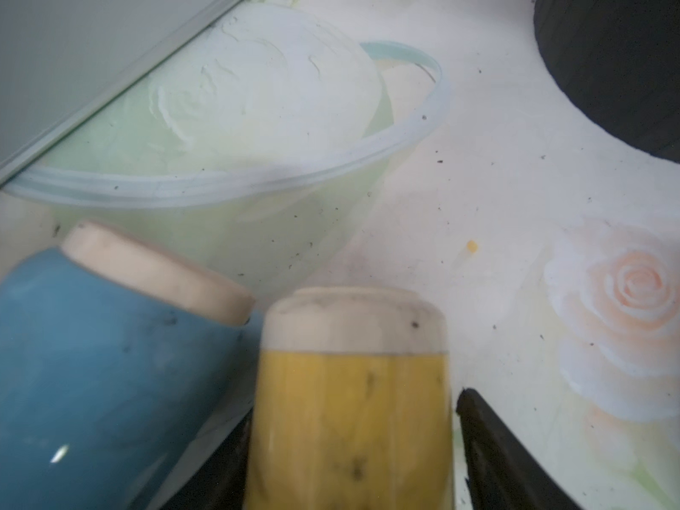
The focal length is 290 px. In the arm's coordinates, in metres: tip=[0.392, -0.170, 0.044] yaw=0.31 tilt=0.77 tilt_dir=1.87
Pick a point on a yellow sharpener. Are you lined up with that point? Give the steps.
Yellow sharpener: pixel (353, 463)
Spot straight below the gripper: (373, 408)
Error right in the picture: about -0.004 m
Error up in the picture: about 0.001 m
Picture right, in the arm's axes = (cos(yaw), sin(yaw)) = (cos(0.31), sin(0.31)) = (0.952, 0.305)
Picture up, in the arm's axes = (-sin(yaw), cos(yaw)) = (-0.305, 0.952)
Move = error right * picture right + error up * picture up = -0.004 * (0.952, 0.305) + 0.001 * (-0.305, 0.952) = (-0.004, 0.000) m
New position = tip + move = (0.392, -0.170) + (-0.004, 0.000) = (0.388, -0.170) m
Distance to move = sqrt((-0.004)^2 + 0.000^2) = 0.004 m
Lined up (within 0.02 m)? 0.004 < 0.02, so yes
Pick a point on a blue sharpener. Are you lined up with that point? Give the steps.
Blue sharpener: pixel (83, 375)
Spot straight below the gripper: (373, 408)
Error right in the picture: about -0.056 m
Error up in the picture: about 0.015 m
Picture right, in the arm's axes = (cos(yaw), sin(yaw)) = (cos(0.31), sin(0.31)) = (0.952, 0.305)
Picture up, in the arm's axes = (-sin(yaw), cos(yaw)) = (-0.305, 0.952)
Move = error right * picture right + error up * picture up = -0.056 * (0.952, 0.305) + 0.015 * (-0.305, 0.952) = (-0.058, -0.003) m
New position = tip + move = (0.392, -0.170) + (-0.058, -0.003) = (0.334, -0.173) m
Distance to move = sqrt((-0.058)^2 + (-0.003)^2) = 0.058 m
Lined up (within 0.02 m)? 0.058 >= 0.02, so no
